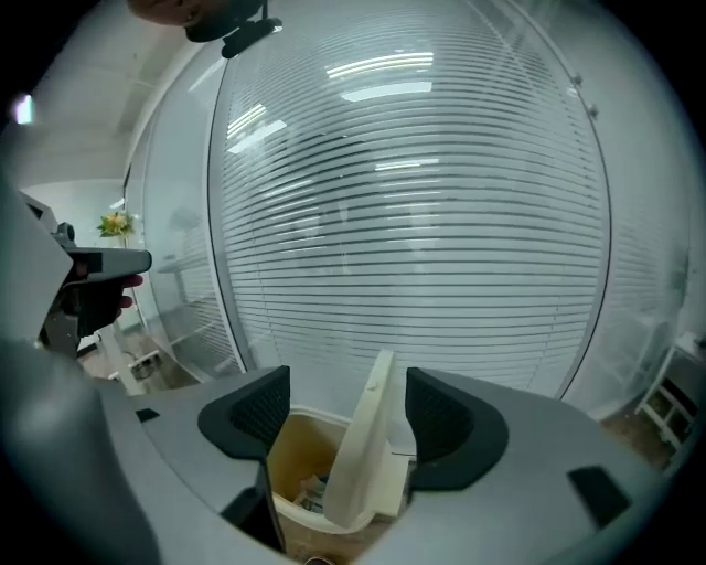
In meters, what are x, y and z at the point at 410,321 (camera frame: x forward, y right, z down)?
(0.317, 0.114, 0.077)

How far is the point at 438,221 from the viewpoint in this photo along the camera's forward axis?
0.829ft

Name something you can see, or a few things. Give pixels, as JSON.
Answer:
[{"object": "lid", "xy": [360, 452]}, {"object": "bin", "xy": [288, 452]}]

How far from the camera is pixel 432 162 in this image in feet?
0.731

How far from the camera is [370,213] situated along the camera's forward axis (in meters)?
0.285

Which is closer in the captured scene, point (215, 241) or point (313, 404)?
point (215, 241)

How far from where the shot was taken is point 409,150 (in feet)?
0.745

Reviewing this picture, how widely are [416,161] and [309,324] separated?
0.411 metres

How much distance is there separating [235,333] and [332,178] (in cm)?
55.4

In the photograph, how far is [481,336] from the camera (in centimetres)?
27.8

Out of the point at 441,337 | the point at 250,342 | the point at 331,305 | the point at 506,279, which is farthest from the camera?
the point at 250,342

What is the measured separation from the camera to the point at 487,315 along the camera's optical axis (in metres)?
0.265

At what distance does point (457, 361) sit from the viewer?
30.9cm

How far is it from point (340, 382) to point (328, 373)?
0.140ft

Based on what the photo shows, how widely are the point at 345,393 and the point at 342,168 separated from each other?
1.837 feet

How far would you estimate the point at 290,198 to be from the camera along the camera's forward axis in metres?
0.317

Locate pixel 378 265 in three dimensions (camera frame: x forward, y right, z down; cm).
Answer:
(30.7, 4.7, -3.3)

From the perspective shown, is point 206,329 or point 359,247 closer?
point 359,247
